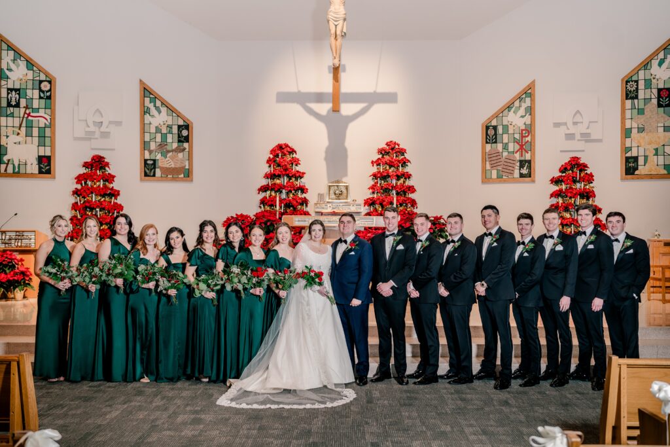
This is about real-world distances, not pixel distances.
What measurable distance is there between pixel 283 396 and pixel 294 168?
642cm

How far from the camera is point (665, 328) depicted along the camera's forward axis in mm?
6559

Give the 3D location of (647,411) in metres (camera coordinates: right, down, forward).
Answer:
(1.44, 0.87, 2.70)

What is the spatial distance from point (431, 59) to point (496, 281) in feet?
22.7

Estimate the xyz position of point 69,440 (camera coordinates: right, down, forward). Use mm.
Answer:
(-1745, 1421, 3844)

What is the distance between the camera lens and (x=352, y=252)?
5.52 meters

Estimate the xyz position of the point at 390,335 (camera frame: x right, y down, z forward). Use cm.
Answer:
(52, 106, 555)

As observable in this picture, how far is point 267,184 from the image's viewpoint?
33.0 ft

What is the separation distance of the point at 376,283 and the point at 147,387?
2279 millimetres

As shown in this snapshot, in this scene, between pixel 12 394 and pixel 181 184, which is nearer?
pixel 12 394

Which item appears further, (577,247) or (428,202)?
(428,202)

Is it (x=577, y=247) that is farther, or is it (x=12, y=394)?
(x=577, y=247)

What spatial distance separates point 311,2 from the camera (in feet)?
34.6

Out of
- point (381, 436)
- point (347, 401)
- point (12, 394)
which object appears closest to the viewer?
point (12, 394)

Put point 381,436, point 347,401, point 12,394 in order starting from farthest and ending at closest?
point 347,401 → point 381,436 → point 12,394

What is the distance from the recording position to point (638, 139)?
33.2 ft

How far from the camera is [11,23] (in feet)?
32.9

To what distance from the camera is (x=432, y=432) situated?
400 cm

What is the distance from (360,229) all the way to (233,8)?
4.64 metres

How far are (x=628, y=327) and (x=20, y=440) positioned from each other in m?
4.86

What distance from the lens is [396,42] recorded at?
1123 cm

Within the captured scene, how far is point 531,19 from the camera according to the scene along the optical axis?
10.5 m

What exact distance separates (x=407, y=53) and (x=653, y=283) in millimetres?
5951
